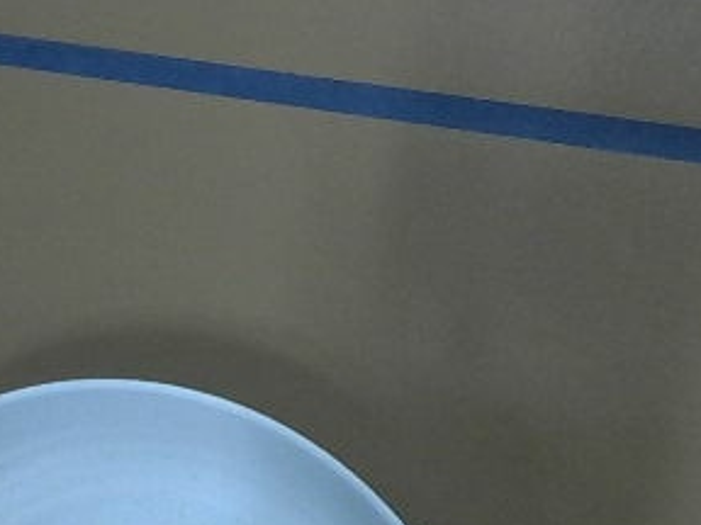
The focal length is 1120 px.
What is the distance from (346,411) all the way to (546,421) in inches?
2.36

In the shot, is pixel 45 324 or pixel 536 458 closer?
pixel 536 458

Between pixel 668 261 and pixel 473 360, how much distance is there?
0.063 meters

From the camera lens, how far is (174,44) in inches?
14.10

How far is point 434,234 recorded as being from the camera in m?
0.334

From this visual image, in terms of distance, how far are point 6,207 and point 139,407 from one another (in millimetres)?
86

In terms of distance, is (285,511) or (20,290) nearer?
(285,511)

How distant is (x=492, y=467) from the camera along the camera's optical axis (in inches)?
12.82

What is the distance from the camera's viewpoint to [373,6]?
0.343 meters

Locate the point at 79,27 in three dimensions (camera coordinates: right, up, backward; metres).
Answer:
(-0.085, 0.074, -0.366)

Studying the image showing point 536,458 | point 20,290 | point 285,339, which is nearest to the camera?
point 536,458

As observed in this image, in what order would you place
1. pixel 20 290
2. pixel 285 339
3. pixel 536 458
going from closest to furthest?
pixel 536 458, pixel 285 339, pixel 20 290

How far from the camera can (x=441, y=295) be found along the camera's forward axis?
332 mm

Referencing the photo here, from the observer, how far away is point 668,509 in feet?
1.024

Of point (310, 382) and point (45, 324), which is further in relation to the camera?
point (45, 324)

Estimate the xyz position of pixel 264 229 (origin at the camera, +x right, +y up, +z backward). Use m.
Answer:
(-0.026, 0.010, -0.347)

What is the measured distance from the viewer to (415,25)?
33.9 centimetres

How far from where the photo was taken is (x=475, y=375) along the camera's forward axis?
32.8 cm

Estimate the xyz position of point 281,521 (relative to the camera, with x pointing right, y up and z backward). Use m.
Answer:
(-0.020, -0.076, -0.332)

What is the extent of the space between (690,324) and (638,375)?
2.1 centimetres

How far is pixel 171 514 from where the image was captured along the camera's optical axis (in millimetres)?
344

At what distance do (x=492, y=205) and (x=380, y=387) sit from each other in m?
0.064

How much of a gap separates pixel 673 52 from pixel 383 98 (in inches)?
3.40
